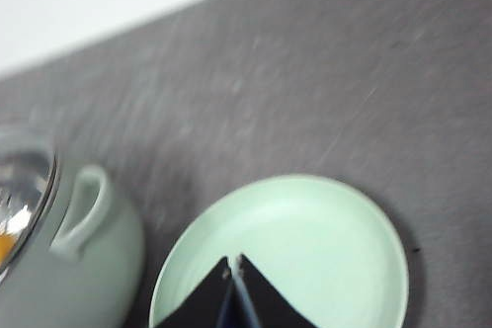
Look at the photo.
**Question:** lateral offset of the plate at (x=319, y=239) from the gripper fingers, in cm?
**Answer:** 6.9 right

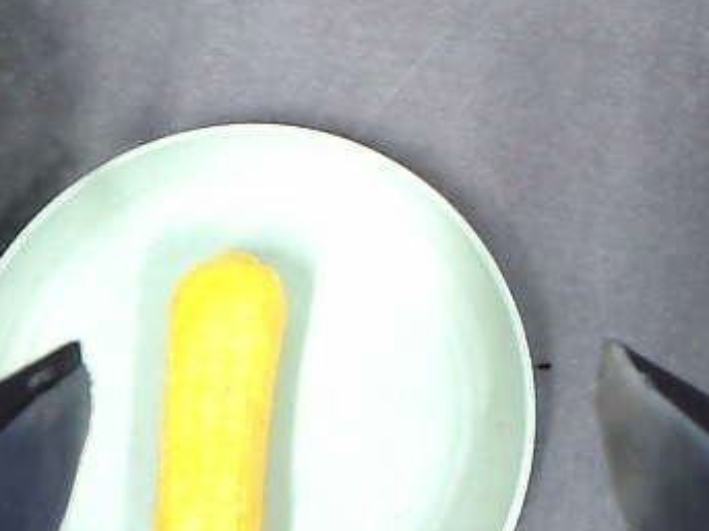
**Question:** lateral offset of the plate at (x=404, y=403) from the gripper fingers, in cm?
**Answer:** 2.2 right

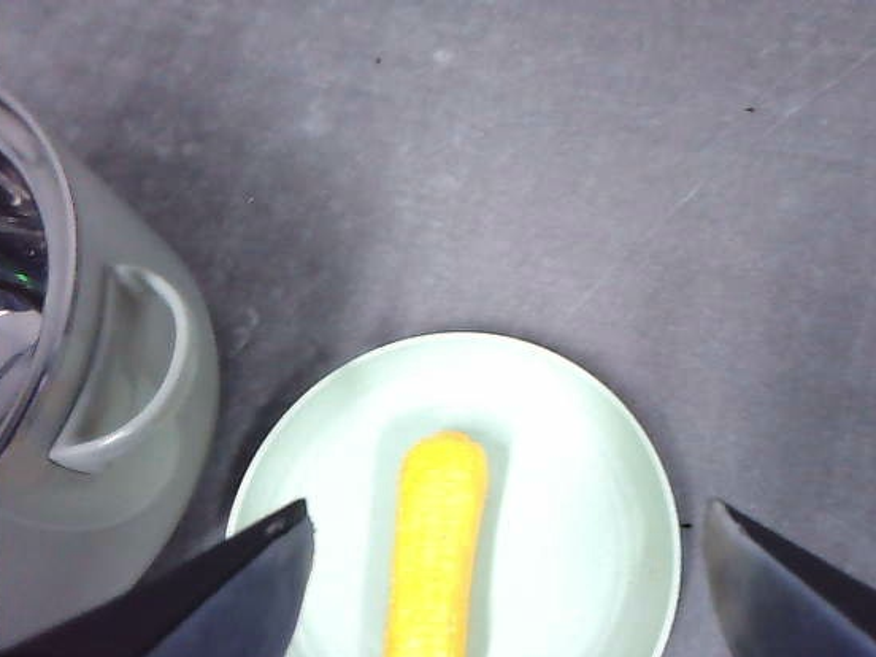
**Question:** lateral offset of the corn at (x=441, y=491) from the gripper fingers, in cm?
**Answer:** 2.9 left

